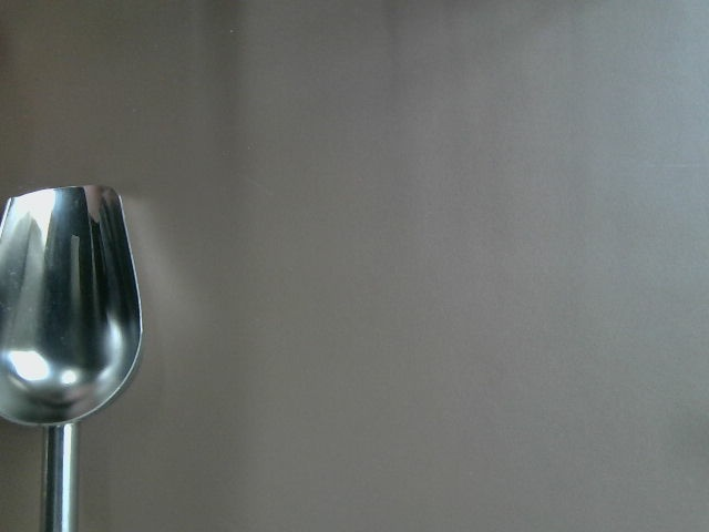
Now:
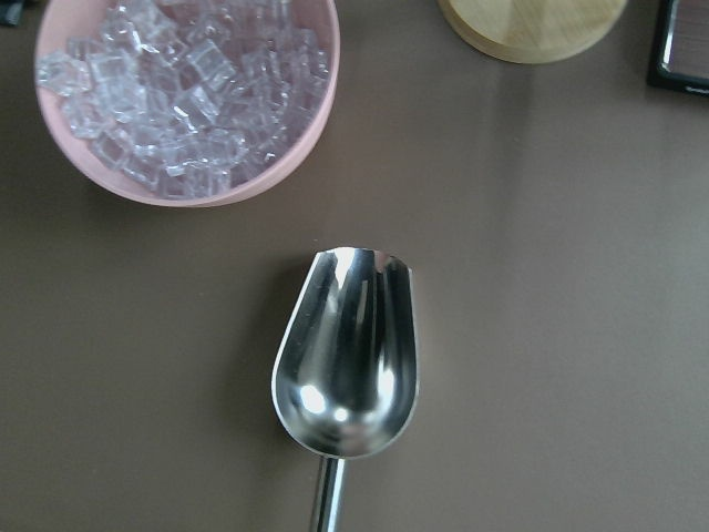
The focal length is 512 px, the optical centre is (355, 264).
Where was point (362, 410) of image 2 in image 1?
[96, 368]
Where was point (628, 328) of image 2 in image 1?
[378, 214]
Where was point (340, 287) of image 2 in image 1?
[45, 236]
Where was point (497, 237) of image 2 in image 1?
[225, 145]
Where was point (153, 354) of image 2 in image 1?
out of view
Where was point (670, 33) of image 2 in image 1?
out of view
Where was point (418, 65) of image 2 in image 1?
out of view
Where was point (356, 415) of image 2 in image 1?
[89, 374]
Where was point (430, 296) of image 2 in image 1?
[163, 225]
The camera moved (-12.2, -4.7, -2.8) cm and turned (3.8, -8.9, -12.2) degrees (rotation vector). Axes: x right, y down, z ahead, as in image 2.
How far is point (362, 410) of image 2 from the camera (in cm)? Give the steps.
In image 1: (96, 368)
Lens distortion: small
Without the rotation = (96, 368) rotated by (-3.8, 8.9, 12.2) degrees = (168, 349)
Shift in x = 168 - 362 = -194 px
Pixels from centre = 168 - 355 = -187 px
Depth = (focal length · move right - pixels from centre · move ahead) / shift = (512 · (-12.2) - (-187) · (-2.8)) / (-194) = (-6246.4 - 523.6) / (-194) = -6770 / (-194) = 34.9 cm
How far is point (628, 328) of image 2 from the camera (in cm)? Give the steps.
In image 1: (378, 214)
Lens distortion: small
Without the rotation = (378, 214) rotated by (-3.8, 8.9, 12.2) degrees = (465, 262)
Shift in x = 465 - 628 = -163 px
Pixels from centre = 465 - 355 = 110 px
Depth = (focal length · move right - pixels from centre · move ahead) / shift = (512 · (-12.2) - 110 · (-2.8)) / (-163) = (-6246.4 - (-308)) / (-163) = -5938.4 / (-163) = 36.4 cm
